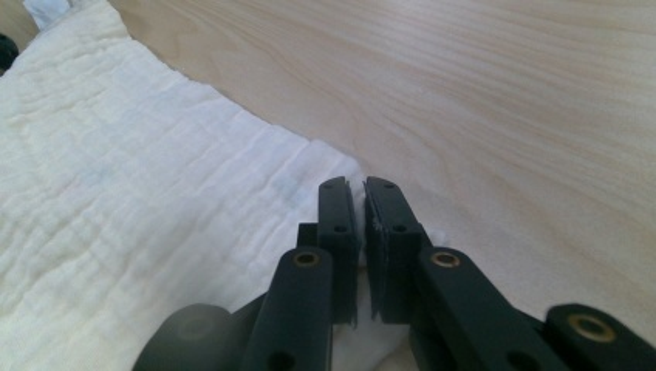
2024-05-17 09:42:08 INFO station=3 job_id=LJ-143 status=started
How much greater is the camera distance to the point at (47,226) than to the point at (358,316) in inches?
1.9

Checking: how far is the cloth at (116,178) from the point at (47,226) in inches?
1.2

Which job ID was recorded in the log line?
LJ-143

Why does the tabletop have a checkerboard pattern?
It doesn't; it has a wood-grain pattern.

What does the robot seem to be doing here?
Handling a cloth, perhaps folding it

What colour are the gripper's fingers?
Black

